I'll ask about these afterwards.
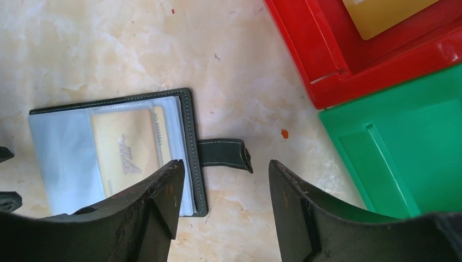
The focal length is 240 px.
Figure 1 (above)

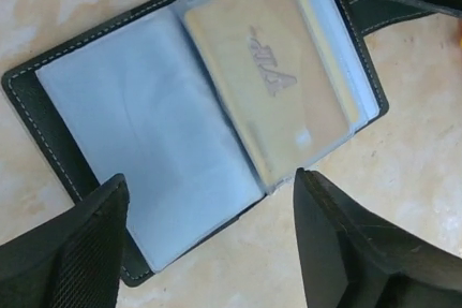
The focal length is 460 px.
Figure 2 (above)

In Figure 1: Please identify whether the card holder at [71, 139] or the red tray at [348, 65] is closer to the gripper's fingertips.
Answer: The red tray.
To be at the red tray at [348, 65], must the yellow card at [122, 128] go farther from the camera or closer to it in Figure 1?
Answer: Closer.
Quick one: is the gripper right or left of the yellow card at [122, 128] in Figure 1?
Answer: Right.
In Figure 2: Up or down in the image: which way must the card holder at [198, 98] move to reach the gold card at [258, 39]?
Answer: Up.
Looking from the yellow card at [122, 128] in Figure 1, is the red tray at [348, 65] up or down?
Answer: Up.
